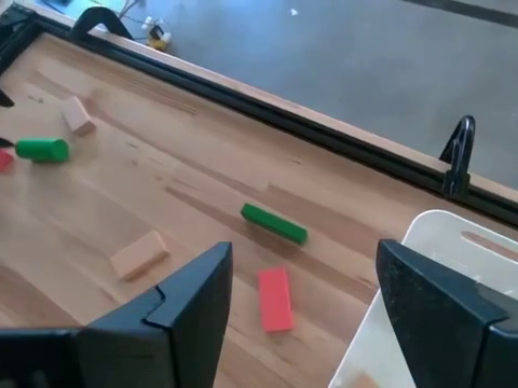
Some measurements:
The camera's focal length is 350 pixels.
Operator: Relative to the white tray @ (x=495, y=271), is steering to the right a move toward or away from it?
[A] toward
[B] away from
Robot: [A]
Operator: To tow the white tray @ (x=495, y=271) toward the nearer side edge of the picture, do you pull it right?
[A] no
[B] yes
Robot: [B]
